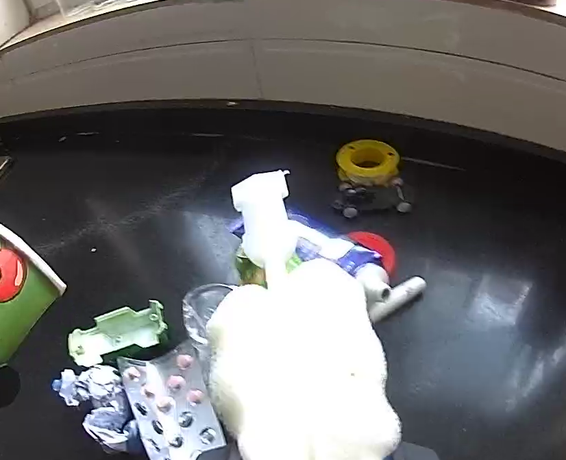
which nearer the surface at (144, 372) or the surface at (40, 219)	The surface at (144, 372)
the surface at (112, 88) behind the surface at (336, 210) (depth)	5.3 in
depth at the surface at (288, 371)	3.7 in
